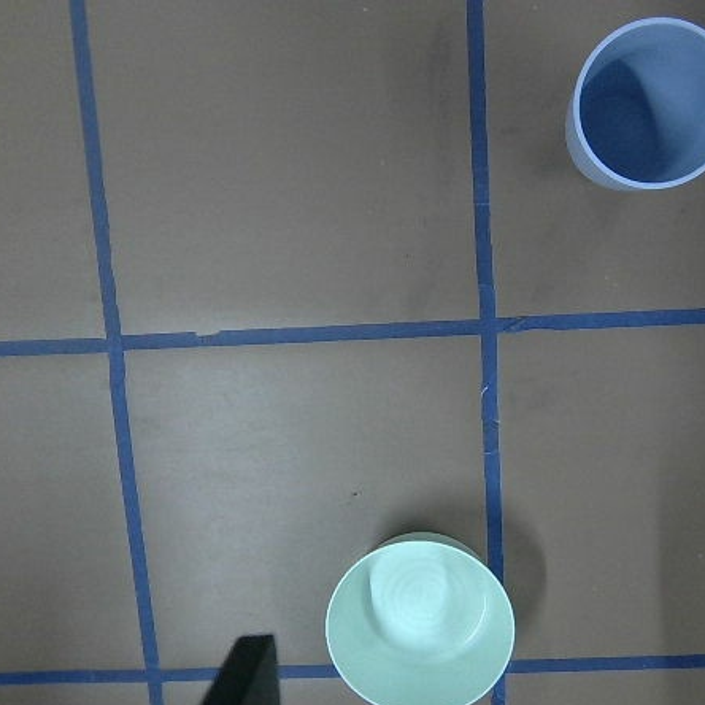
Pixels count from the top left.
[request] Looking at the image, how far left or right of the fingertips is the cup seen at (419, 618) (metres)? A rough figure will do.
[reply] left by 0.03
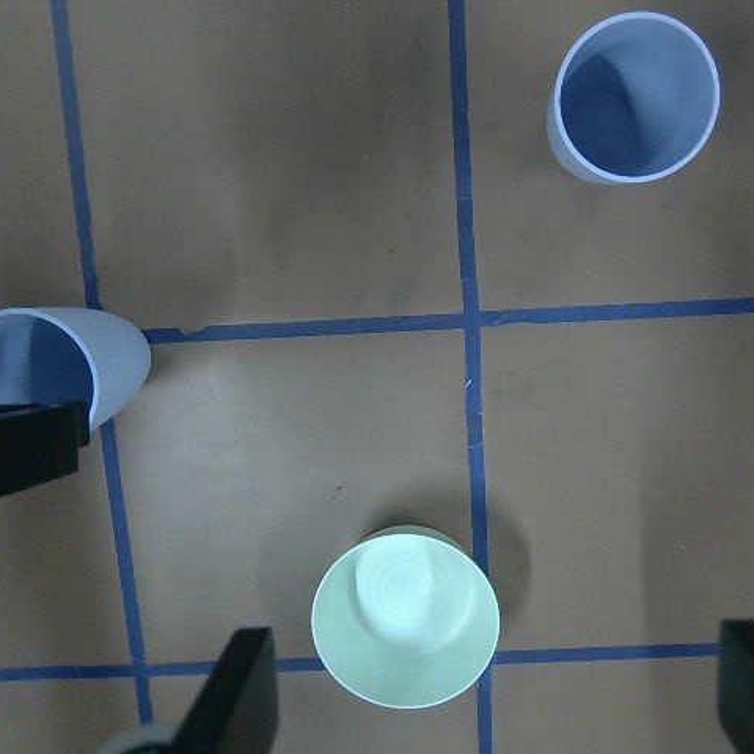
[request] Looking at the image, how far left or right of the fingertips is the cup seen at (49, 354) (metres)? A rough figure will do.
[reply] left by 0.25
